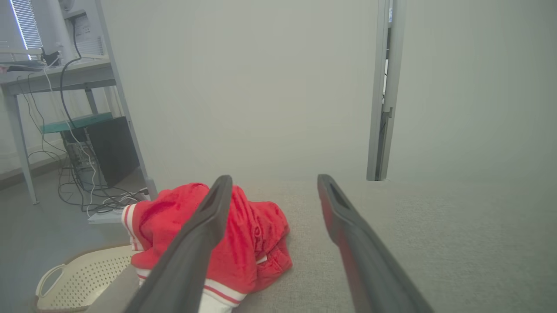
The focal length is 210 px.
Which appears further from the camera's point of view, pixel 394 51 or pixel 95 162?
pixel 95 162

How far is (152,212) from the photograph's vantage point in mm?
268

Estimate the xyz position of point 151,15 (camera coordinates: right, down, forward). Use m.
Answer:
(-0.438, -0.516, 0.699)

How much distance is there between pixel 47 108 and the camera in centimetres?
171.7

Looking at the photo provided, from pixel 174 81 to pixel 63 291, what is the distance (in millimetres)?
740

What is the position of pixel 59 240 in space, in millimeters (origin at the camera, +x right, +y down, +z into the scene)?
(-1033, 344, 943)

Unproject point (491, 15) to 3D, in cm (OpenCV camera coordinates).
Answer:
(59.7, -42.9, 55.9)

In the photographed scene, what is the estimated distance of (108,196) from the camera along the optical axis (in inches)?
49.98

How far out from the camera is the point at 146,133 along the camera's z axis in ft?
2.82

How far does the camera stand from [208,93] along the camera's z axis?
30.29 inches

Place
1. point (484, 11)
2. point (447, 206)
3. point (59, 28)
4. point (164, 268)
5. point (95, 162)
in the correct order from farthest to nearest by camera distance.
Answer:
point (95, 162), point (59, 28), point (484, 11), point (447, 206), point (164, 268)

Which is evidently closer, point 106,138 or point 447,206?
point 447,206

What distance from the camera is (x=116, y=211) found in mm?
1080

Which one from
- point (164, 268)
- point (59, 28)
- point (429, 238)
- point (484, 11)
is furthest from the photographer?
point (59, 28)

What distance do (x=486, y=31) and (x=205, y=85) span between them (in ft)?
2.90

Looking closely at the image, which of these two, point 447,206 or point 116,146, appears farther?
point 116,146

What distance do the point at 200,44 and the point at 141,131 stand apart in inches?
16.86

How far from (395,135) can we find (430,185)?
1.046ft

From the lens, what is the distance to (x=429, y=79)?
649 millimetres

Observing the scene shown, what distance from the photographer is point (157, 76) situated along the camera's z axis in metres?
0.77

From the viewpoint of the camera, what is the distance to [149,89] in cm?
79.2

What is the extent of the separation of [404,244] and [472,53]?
0.67 m

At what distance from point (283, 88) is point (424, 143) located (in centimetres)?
51.6
